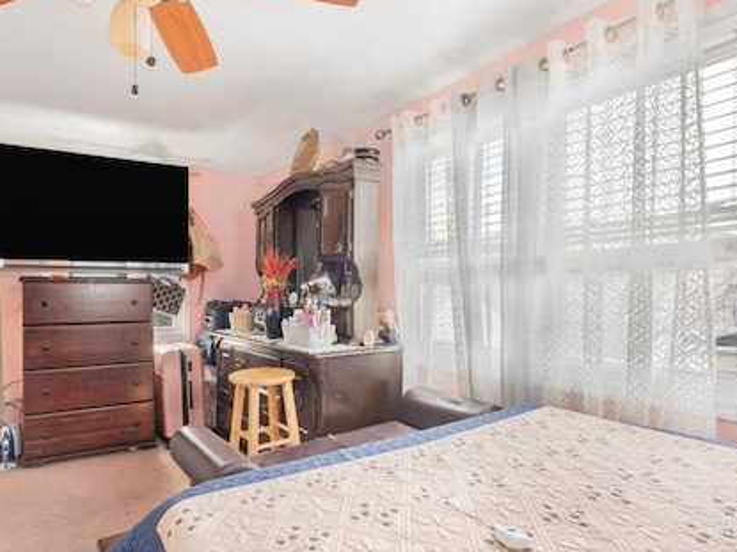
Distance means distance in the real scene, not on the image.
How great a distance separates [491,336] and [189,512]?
63.4 inches

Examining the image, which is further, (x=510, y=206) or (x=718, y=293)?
(x=510, y=206)

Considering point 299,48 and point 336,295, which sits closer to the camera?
point 299,48

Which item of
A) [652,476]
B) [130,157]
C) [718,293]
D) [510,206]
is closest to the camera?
[652,476]

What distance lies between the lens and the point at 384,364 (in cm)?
249

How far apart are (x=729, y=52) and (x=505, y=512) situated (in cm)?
161

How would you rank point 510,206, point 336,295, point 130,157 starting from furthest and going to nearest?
1. point 130,157
2. point 336,295
3. point 510,206

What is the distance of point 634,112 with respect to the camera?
1.69m

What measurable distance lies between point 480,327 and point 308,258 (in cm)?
143

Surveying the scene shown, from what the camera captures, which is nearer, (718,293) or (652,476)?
(652,476)

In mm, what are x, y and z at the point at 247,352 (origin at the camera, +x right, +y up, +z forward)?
(-775, -483, 2797)

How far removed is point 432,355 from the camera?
94.3 inches

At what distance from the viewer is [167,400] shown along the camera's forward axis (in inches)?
123

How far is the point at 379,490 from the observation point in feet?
3.35

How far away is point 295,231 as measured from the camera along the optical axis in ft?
10.9

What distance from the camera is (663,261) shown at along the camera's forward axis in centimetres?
164

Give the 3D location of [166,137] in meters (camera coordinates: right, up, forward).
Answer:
(-1.55, 1.05, 3.29)

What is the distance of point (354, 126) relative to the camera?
3.05 meters

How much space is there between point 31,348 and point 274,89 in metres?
2.21

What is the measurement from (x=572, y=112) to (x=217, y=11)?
59.0 inches

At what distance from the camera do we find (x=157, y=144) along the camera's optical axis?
11.3 feet

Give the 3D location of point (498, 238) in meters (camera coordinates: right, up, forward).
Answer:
(0.57, 0.17, 2.18)

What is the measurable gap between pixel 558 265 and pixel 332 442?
1168 mm
